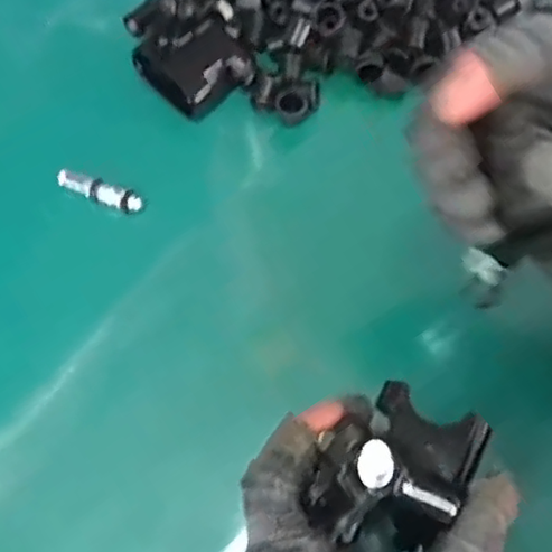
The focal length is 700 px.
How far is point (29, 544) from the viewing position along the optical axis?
0.785m

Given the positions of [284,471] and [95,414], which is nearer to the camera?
[284,471]

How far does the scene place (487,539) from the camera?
9.22 inches

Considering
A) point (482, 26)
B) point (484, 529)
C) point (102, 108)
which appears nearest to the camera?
point (484, 529)

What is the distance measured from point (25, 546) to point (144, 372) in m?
0.225

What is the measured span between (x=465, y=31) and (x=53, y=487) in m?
0.657

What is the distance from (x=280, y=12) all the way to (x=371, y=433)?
27.3 cm

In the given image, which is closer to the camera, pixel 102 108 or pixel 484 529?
pixel 484 529

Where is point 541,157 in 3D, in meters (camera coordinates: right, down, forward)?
(0.084, -0.038, 0.222)

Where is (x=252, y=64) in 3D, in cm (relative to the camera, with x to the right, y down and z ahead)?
(-1.4, -12.9, 42.0)

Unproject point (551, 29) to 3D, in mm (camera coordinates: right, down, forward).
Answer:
(87, -78, 218)

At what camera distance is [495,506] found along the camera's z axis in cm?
23.7

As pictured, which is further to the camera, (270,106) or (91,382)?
(91,382)

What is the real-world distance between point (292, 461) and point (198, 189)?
0.533 metres

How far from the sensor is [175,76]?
0.401 metres

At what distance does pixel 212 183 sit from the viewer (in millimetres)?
753

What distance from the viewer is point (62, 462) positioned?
2.672 ft

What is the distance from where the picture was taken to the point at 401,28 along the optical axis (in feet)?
1.385

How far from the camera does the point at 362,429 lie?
0.888 feet

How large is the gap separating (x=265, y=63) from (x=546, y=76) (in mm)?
241

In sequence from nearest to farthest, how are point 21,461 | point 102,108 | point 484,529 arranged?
point 484,529 → point 102,108 → point 21,461

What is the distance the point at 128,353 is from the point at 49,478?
162 mm

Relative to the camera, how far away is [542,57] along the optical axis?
0.718ft
